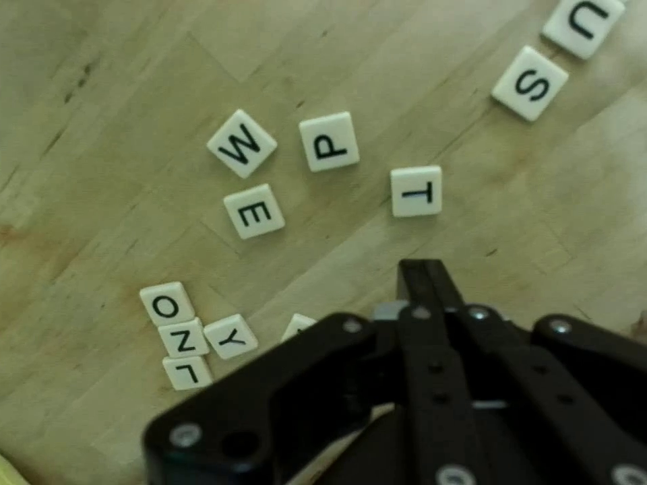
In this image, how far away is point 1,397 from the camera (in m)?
0.25

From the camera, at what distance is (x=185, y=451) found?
0.08 m

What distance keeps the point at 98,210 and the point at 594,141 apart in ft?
0.62

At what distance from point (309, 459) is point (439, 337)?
41mm

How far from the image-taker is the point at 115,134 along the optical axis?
0.18 meters

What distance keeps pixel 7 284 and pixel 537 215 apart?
0.735ft

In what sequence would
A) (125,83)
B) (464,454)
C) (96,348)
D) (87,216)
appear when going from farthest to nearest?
(96,348) > (87,216) > (125,83) > (464,454)

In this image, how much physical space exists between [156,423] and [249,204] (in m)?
0.11

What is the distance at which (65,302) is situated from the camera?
0.22 m

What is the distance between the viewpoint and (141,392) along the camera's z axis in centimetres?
24.4

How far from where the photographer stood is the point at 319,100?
0.17 metres

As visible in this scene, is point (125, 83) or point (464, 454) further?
point (125, 83)

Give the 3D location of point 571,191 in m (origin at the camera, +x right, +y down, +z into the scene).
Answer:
(0.095, -0.020, 0.189)

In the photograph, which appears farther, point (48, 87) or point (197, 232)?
point (197, 232)

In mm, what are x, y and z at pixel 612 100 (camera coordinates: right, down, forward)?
(102, -50, 173)

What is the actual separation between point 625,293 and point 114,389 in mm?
239

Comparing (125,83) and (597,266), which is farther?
(597,266)

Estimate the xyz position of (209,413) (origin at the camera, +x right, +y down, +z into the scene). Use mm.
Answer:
(-21, 31, 91)

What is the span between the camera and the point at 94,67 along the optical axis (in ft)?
0.56

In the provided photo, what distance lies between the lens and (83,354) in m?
0.23

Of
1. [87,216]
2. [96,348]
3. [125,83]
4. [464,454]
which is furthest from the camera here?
[96,348]

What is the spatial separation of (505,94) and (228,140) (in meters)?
0.10

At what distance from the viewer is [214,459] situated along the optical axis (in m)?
0.08
